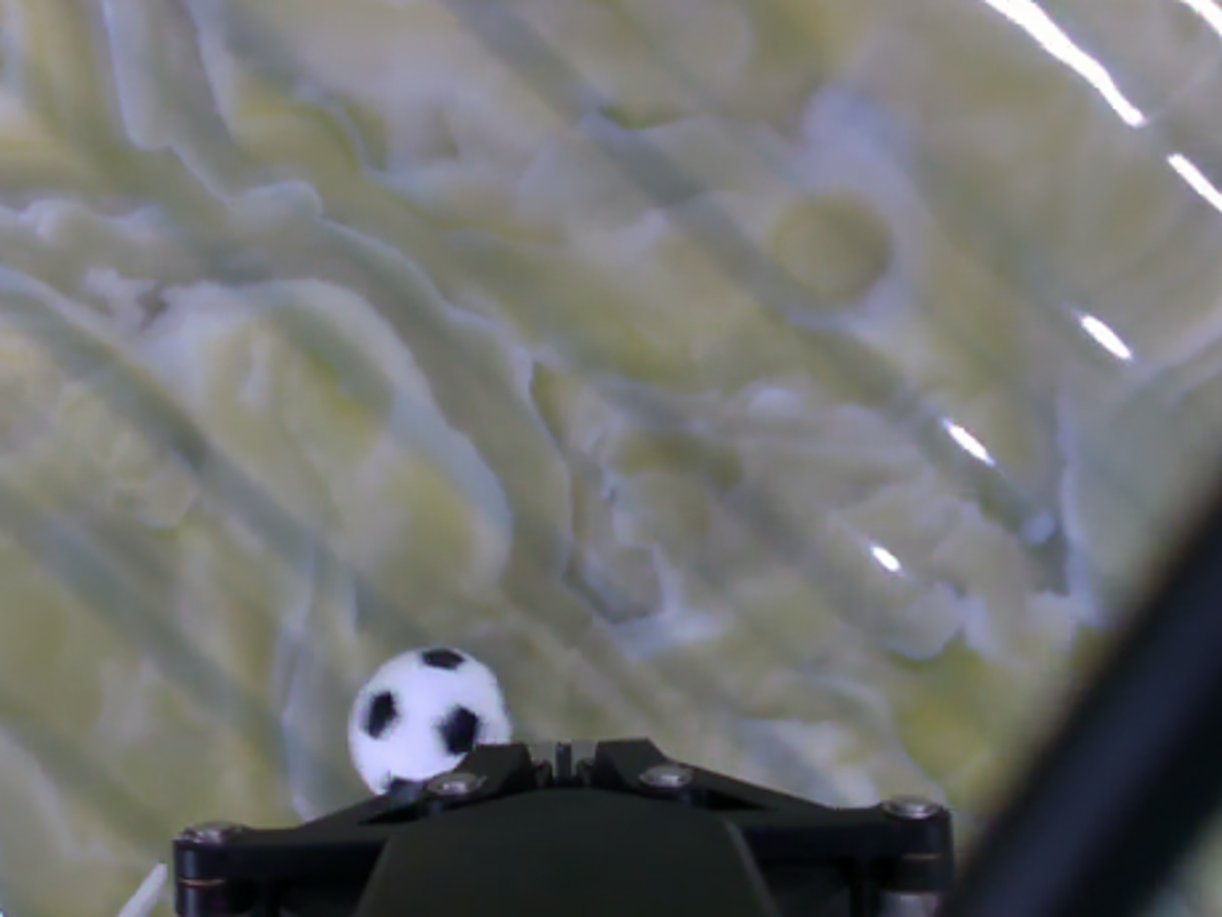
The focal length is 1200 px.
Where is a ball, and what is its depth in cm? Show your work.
Location: (429, 703)
Edge pixels: (351, 739), (498, 685)
Size in the image = √((498 - 351)² + (739 - 685)²) = 157 px
Physical size ≈ 3.7 cm
Distance = focal length · physical size / size in the image = 1200 · 3.7 / 157 = 28.3 cm
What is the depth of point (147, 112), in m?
0.269
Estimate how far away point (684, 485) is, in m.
0.276
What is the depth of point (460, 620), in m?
0.285
